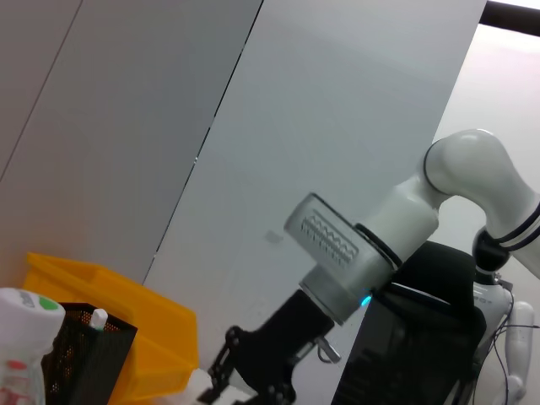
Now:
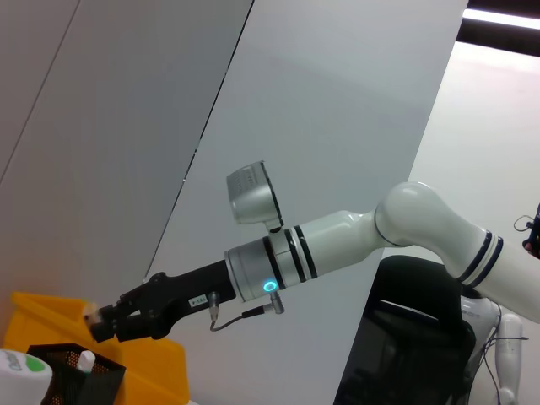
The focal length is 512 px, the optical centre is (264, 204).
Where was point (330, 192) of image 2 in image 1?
[345, 168]
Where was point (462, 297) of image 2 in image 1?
[475, 283]
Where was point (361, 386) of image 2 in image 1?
[369, 367]
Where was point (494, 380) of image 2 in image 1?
[502, 368]
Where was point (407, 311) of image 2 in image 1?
[418, 295]
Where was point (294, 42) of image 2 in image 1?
[314, 14]
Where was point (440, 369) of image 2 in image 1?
[449, 354]
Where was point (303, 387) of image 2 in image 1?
[311, 361]
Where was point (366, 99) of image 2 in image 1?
[386, 74]
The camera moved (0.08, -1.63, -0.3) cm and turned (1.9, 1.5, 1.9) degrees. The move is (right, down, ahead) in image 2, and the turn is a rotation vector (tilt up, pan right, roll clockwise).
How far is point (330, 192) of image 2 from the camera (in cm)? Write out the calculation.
Same point in image 1: (345, 168)
Lens distortion: small
With the camera's turn undone = (345, 168) rotated by (-1.9, -1.5, -1.9) degrees = (330, 183)
Shift in y = 183 - 192 = -9 px, too small to triangulate
Depth ≈ 93.4 cm
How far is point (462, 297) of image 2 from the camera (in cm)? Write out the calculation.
Same point in image 1: (475, 283)
Lens distortion: small
With the camera's turn undone = (475, 283) rotated by (-1.9, -1.5, -1.9) degrees = (463, 293)
Shift in y = 293 - 297 = -4 px, too small to triangulate
Depth ≈ 226.5 cm
